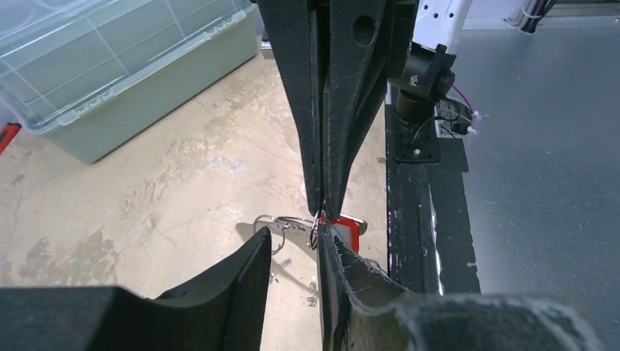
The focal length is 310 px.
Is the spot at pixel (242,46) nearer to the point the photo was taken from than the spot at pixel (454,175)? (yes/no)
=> No.
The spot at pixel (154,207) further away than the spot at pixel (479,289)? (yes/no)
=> Yes.
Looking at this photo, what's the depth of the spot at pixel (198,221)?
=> 0.475m or so.
